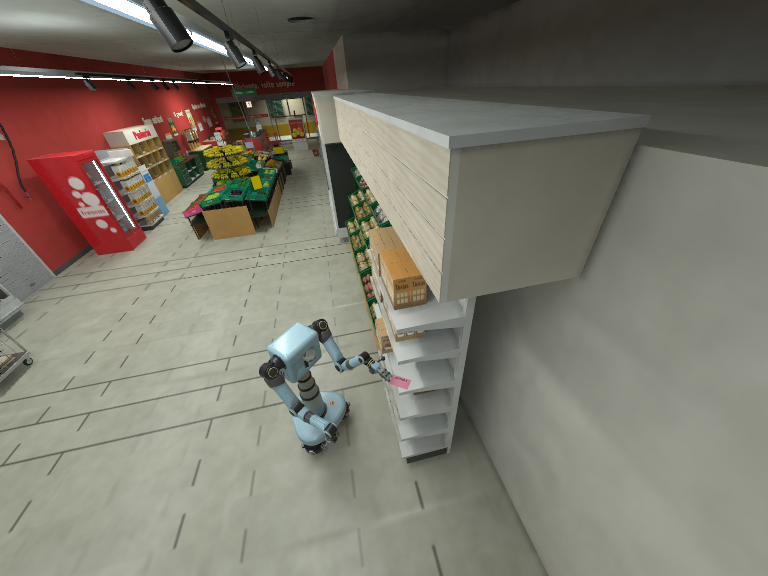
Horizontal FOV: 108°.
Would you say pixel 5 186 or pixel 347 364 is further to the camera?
pixel 5 186

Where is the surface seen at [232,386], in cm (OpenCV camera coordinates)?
(-168.2, 109.4, 312.3)

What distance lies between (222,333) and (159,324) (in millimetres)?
1070

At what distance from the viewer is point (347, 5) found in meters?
4.093

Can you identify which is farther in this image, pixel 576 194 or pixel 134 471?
pixel 134 471

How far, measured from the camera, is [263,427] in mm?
2721

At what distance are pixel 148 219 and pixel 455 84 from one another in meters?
8.232

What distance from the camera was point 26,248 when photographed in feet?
16.131

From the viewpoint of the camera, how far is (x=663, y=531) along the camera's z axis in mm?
1007

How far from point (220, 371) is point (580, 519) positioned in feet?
11.392

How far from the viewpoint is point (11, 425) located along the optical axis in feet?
9.510

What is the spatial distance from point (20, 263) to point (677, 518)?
8.223 meters

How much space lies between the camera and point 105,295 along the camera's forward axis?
4.746 meters

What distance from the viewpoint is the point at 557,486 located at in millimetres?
1560

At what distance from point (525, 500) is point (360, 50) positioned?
28.230 feet

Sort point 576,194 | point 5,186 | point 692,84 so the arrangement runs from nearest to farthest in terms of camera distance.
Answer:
point 576,194, point 692,84, point 5,186

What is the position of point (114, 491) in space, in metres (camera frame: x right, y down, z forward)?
(-2.253, 1.702, 2.351)

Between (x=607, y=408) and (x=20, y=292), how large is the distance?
7862 millimetres

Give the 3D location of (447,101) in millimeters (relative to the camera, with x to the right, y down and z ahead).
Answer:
(400, -1176, 1773)

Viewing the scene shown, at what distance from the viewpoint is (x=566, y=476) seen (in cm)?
147.1

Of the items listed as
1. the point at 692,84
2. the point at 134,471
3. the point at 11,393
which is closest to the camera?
the point at 134,471

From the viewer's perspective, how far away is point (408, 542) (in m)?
1.981

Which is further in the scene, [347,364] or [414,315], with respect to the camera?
[347,364]
